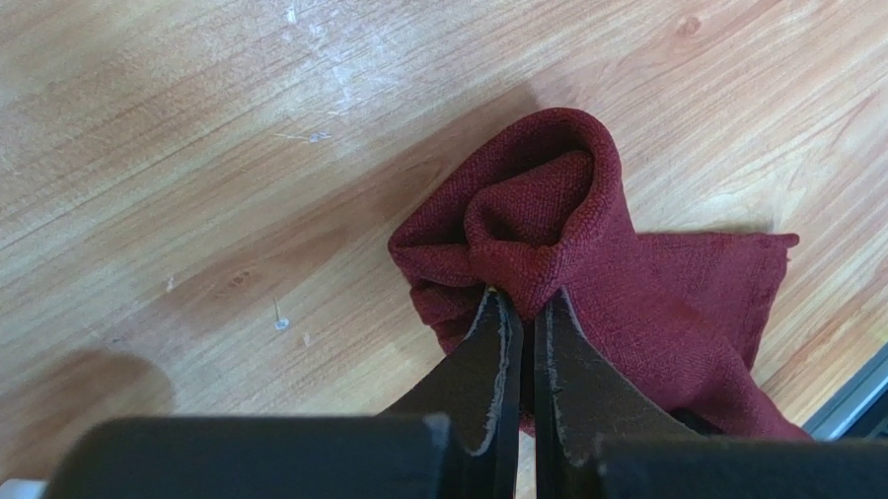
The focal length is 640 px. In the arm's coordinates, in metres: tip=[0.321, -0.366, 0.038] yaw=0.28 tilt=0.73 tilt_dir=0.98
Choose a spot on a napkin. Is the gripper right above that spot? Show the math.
Napkin: at (560, 203)
Spot straight below the gripper: (473, 252)
Gap right in the picture ≈ 0.008 m
Gap up in the picture ≈ 0.022 m
Picture right, in the arm's axes = (cos(yaw), sin(yaw)) = (cos(0.28), sin(0.28)) = (0.961, 0.276)
Picture up, in the arm's axes = (-sin(yaw), cos(yaw)) = (-0.276, 0.961)
Move = gap right × picture right + gap up × picture up = 0.008 × (0.961, 0.276) + 0.022 × (-0.276, 0.961) = (0.002, 0.023) m
New position = tip + move = (0.321, -0.366) + (0.002, 0.023) = (0.323, -0.343) m
Length of the move = √(0.002² + 0.023²) = 0.023 m
Lined up (within 0.02 m)? 0.023 ≥ 0.02, so no
